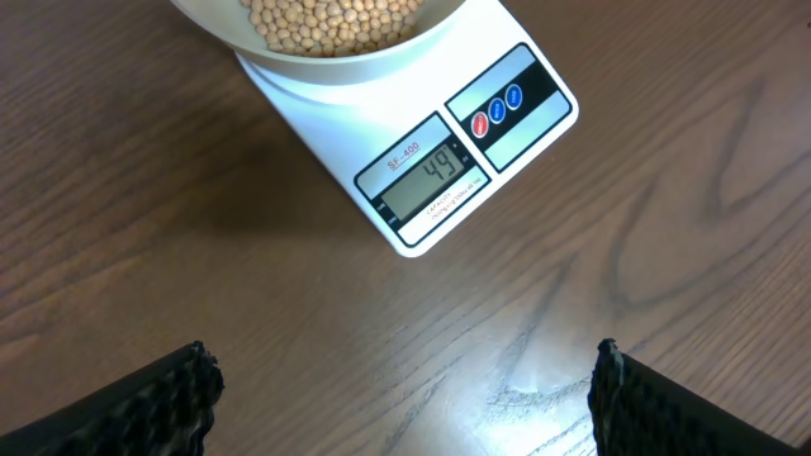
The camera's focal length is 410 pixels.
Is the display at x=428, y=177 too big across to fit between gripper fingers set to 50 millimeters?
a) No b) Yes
a
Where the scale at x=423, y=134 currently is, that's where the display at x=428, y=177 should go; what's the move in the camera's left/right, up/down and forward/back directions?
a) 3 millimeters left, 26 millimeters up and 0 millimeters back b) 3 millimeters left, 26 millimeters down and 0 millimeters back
a
